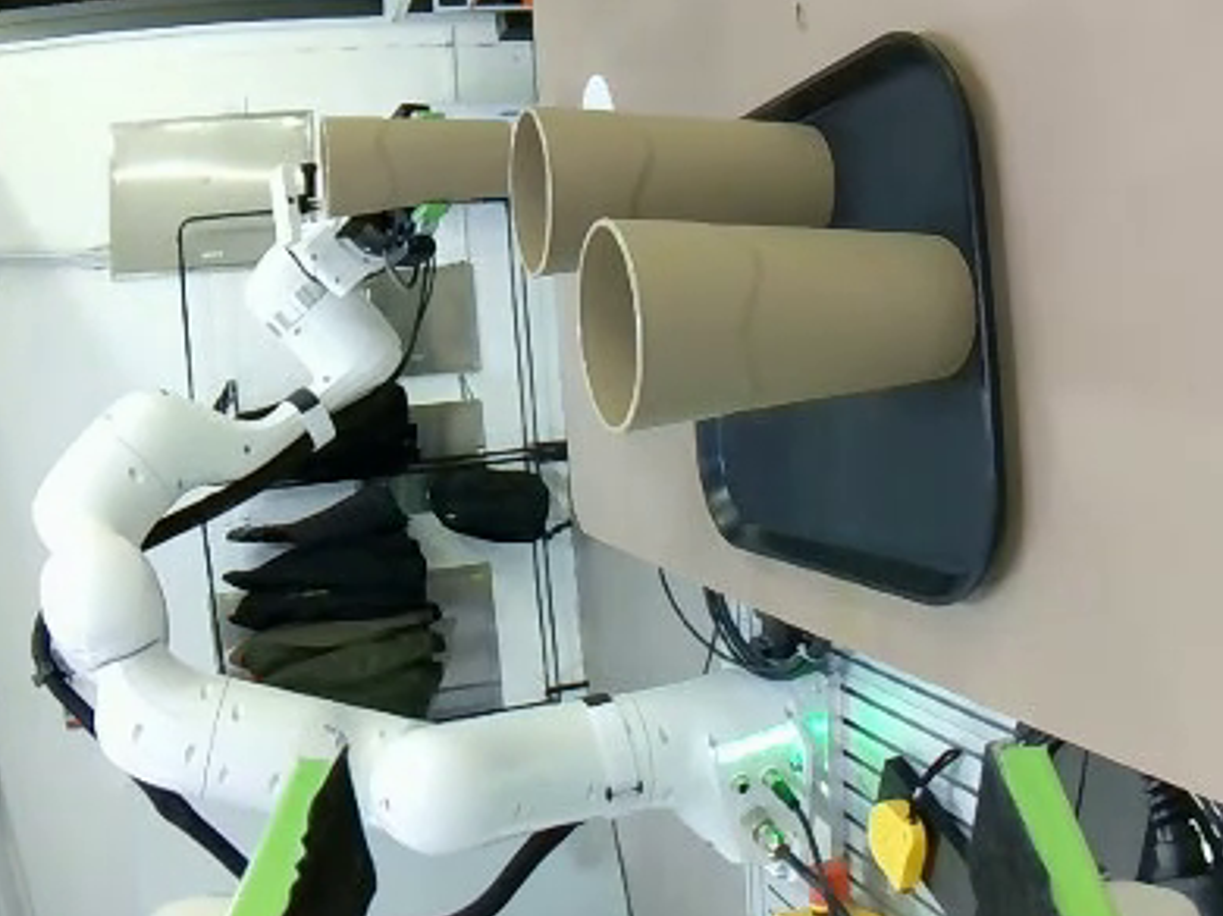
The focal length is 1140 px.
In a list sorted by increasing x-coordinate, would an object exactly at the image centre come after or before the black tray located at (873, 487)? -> before
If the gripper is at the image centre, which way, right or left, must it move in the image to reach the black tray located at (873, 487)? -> right
